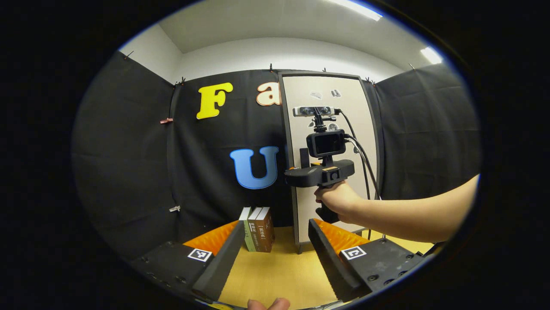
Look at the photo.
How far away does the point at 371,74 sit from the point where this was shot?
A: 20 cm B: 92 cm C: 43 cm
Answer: B
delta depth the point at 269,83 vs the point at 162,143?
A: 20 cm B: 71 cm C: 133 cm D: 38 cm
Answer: A
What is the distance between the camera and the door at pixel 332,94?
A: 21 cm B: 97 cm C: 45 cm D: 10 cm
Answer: C
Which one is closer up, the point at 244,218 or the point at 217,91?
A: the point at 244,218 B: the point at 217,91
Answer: A
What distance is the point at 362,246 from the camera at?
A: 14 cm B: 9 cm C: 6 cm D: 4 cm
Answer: C
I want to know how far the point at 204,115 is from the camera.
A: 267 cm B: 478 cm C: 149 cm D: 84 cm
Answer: D
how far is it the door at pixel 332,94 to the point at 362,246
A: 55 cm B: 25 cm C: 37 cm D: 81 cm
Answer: A
